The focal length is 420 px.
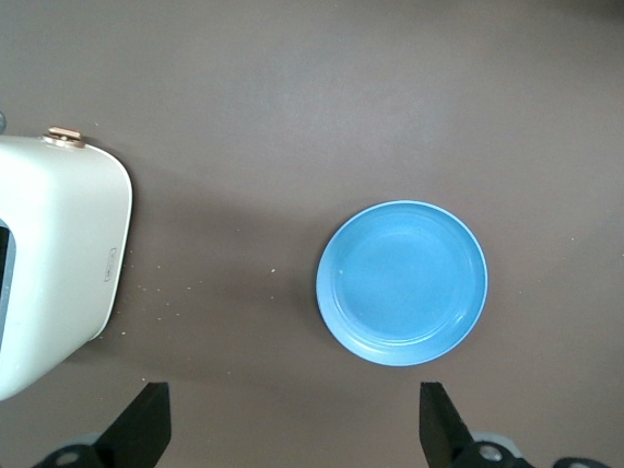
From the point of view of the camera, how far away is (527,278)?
1.684 feet

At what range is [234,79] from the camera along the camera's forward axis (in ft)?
1.544

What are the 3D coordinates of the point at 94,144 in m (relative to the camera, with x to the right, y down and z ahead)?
(-0.246, -0.101, 0.482)

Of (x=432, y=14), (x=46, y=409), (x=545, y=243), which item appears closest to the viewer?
(x=432, y=14)

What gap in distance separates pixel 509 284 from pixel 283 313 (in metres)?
0.280

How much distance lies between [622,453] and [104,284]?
689mm

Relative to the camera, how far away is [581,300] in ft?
1.701

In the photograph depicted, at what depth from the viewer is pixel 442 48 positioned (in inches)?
18.35

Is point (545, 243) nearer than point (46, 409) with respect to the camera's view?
Yes

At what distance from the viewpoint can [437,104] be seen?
0.477 metres

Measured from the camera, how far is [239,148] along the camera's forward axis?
1.588ft

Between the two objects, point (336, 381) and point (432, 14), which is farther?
point (336, 381)

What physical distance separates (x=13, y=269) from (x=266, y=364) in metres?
0.295

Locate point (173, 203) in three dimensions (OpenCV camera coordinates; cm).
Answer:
(-16.1, -3.5, 49.4)

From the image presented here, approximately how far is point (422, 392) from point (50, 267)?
32.7 centimetres

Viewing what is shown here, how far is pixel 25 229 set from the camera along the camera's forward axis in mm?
334

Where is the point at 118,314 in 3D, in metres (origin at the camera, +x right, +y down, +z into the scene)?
(-0.234, 0.097, 0.518)

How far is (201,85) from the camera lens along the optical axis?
0.472m

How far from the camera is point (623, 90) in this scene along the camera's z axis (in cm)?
47.5

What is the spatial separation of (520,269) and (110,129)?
1.672ft

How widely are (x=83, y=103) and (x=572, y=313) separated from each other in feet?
2.078

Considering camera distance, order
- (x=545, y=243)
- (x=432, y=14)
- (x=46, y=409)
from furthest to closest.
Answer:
(x=46, y=409)
(x=545, y=243)
(x=432, y=14)
